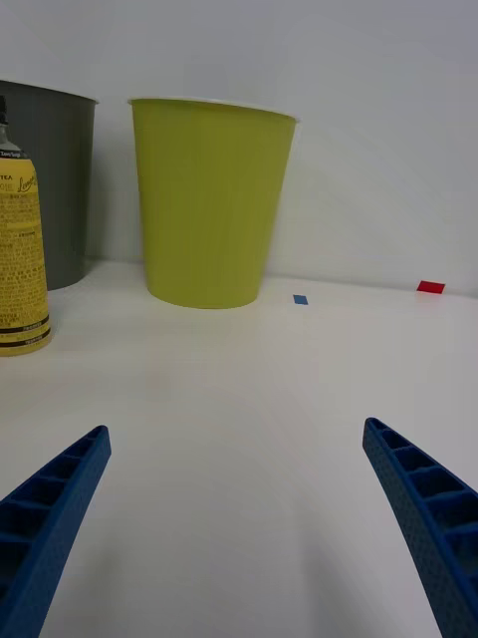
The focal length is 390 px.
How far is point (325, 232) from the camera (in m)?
0.629
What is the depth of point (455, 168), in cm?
58.3
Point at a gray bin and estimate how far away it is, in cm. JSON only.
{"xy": [50, 178], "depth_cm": 43.9}
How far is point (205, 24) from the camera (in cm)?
51.3
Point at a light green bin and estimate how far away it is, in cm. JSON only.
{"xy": [212, 200], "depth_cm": 43.2}
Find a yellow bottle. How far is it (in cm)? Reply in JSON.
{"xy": [20, 259], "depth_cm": 31.5}
